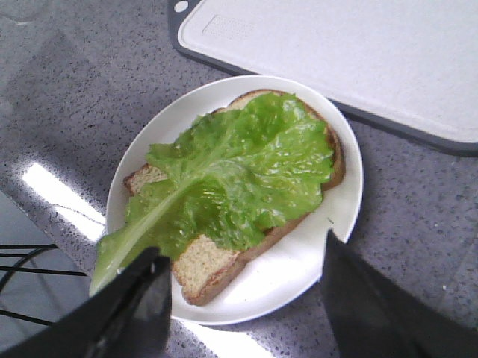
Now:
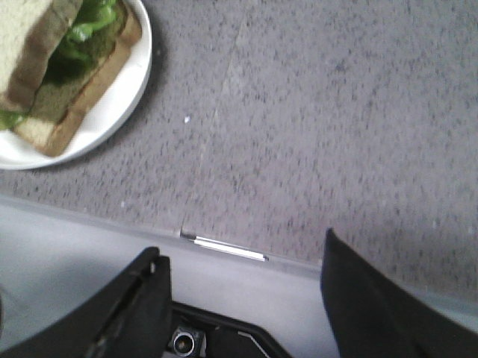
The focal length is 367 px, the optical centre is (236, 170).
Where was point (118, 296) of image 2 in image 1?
on the gripper
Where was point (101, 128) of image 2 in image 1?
[264, 291]
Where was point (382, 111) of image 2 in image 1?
out of view
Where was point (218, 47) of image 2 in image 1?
[450, 230]
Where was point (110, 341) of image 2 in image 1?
on the gripper
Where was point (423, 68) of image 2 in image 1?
out of view
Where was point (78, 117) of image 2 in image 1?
[241, 265]
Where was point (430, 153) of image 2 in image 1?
out of view
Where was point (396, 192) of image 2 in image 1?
out of view
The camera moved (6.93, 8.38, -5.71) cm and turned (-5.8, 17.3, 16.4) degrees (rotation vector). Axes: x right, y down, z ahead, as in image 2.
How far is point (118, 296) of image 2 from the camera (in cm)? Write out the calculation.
Same point in image 1: it moves with the camera, so can't triangulate
Depth by eye ≈ 8.3 cm
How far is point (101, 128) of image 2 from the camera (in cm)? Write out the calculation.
Same point in image 1: (264, 291)
Lens distortion: small
Without the rotation = (264, 291) rotated by (5.8, -17.3, -16.4) degrees = (182, 255)
Shift in y = 255 - 128 = 127 px
Pixels from centre = 255 - 170 = 85 px
Depth = (focal length · move down - pixels from centre · move ahead) / shift = (367 · 8.38 - 85 · (-5.71)) / 127 = (3075.46 - (-485.35)) / 127 = 3560.81 / 127 = 28.0 cm
